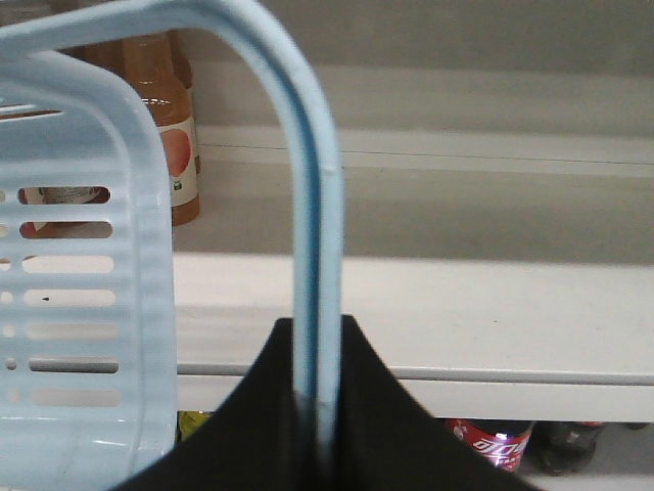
Of the surface at x=228, y=99 and the surface at x=107, y=305, the one with the larger depth is the surface at x=228, y=99.
Of the surface at x=642, y=183 and the surface at x=65, y=448, the one with the larger depth is the surface at x=642, y=183.
Of the surface at x=254, y=257 and the surface at x=123, y=168, the one with the larger depth is the surface at x=254, y=257.
